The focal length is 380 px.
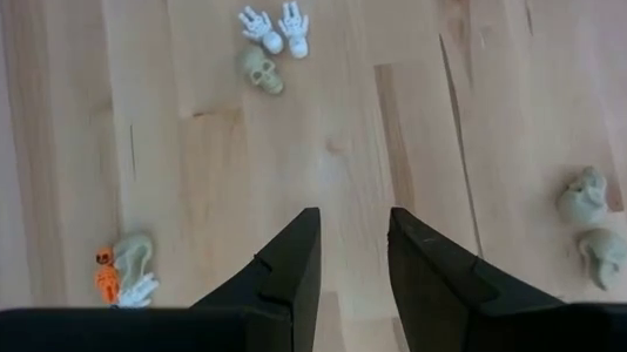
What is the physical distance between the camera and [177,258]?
9.80 inches

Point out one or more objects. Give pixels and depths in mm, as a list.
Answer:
- small skull (263, 72): 233 mm

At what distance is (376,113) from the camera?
0.238 meters

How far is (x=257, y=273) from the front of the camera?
2.72 inches

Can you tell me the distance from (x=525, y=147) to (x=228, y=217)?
189 mm

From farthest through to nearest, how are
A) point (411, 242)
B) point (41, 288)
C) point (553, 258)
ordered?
point (41, 288)
point (553, 258)
point (411, 242)

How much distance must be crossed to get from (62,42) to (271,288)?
0.286 m

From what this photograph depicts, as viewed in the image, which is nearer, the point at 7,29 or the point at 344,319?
the point at 344,319

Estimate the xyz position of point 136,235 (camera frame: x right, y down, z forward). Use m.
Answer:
(-0.112, 0.038, 0.247)

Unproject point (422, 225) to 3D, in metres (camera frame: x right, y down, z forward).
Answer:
(0.027, 0.012, 0.093)

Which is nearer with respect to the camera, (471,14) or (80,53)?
(471,14)

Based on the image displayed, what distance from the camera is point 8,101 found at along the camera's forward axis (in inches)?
10.62

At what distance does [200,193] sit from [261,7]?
0.128m

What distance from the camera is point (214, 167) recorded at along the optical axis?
0.817 feet

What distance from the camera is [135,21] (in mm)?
261

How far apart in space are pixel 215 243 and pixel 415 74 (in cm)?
16.5

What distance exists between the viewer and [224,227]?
0.808ft

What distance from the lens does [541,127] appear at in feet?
0.737
